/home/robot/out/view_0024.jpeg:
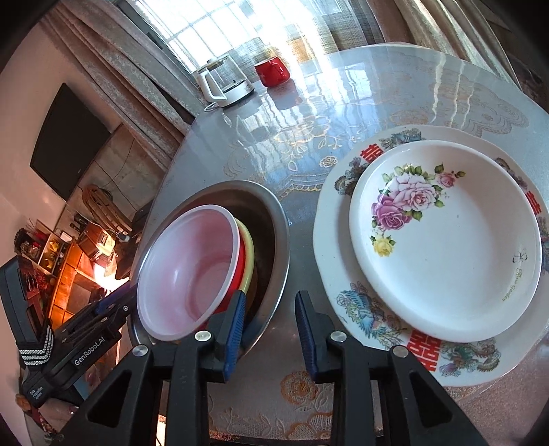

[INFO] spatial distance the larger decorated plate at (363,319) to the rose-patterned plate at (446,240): 84 mm
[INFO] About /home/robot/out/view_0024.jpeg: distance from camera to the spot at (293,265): 175 mm
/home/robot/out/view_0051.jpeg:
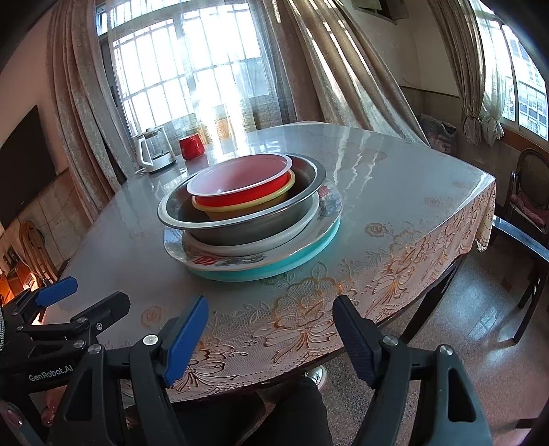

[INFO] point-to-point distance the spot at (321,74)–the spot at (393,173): 963 mm
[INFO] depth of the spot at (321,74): 869 mm
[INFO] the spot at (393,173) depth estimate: 322 mm
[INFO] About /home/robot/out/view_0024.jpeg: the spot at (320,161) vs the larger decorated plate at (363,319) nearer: the larger decorated plate at (363,319)
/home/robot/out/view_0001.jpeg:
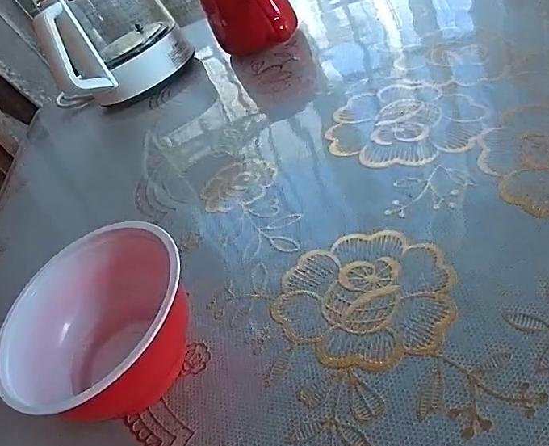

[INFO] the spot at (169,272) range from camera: 235 mm
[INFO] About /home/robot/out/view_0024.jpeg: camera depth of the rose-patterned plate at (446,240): 107 mm
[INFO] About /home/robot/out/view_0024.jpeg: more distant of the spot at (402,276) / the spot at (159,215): the spot at (159,215)
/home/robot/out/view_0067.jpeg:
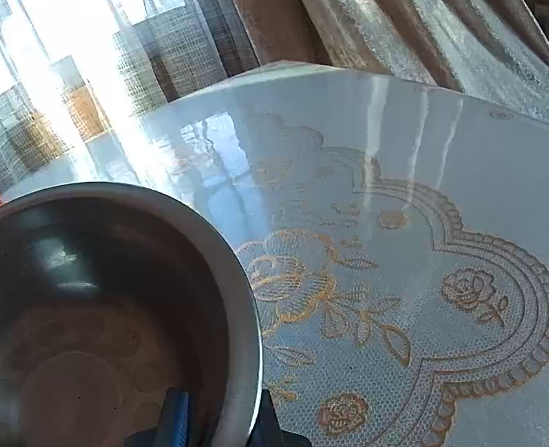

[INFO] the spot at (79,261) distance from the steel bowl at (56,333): 38 mm
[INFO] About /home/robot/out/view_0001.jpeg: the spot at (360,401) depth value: 199 mm
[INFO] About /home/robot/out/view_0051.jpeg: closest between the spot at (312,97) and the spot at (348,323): the spot at (348,323)
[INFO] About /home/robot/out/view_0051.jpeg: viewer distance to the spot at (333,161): 411 mm
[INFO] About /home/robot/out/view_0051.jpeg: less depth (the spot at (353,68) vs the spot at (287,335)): the spot at (287,335)
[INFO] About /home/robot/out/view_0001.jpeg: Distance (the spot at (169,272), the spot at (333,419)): 103 mm
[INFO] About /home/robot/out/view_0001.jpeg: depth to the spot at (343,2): 559 mm
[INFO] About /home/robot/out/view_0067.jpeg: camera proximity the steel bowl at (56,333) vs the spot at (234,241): the steel bowl at (56,333)
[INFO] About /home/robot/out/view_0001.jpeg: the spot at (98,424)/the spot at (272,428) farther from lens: the spot at (98,424)
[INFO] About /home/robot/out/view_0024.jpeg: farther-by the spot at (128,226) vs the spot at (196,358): 1432 mm
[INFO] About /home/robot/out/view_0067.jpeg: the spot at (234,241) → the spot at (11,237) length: 159 mm
